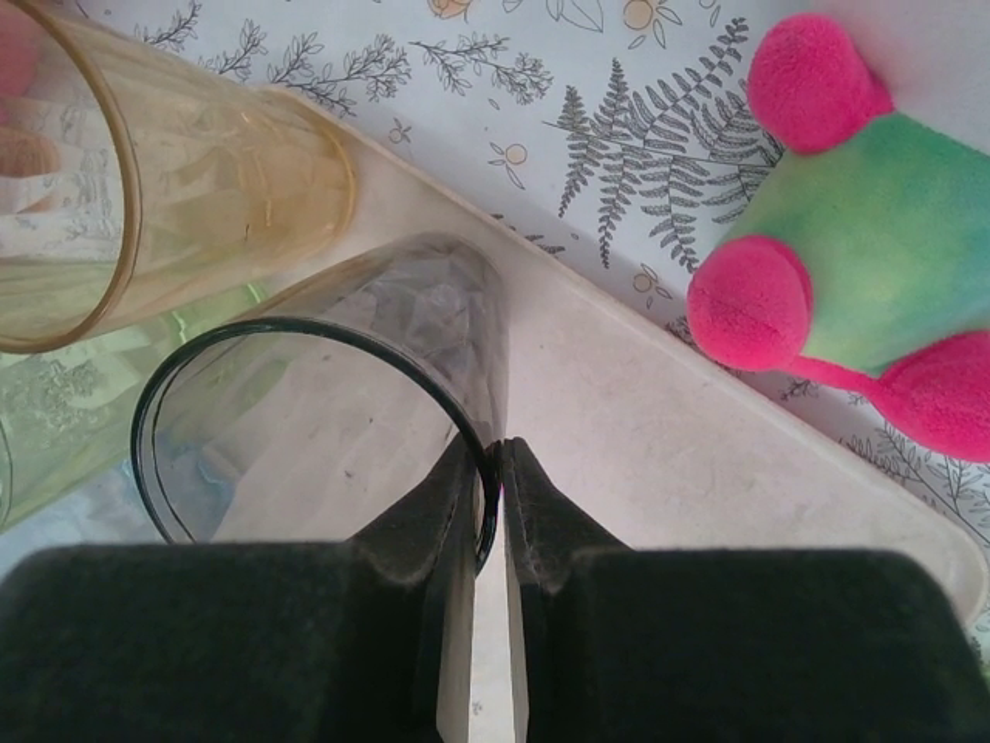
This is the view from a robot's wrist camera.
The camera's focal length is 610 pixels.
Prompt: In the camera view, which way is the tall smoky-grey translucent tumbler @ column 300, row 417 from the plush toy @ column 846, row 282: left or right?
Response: Left

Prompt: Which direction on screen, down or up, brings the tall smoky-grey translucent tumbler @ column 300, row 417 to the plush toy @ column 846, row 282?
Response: Up

